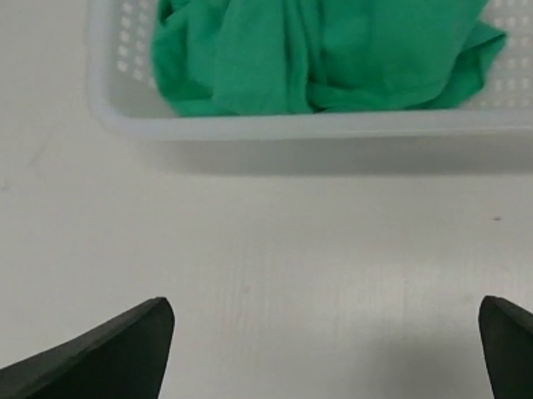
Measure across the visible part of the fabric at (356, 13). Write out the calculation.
True size ≈ 21.7 cm
Edges: (159, 13), (481, 13)
Size in pixels = 481 - 159 = 322 px
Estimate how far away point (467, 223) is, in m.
0.38
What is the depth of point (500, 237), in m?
0.37
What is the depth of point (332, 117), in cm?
29.7
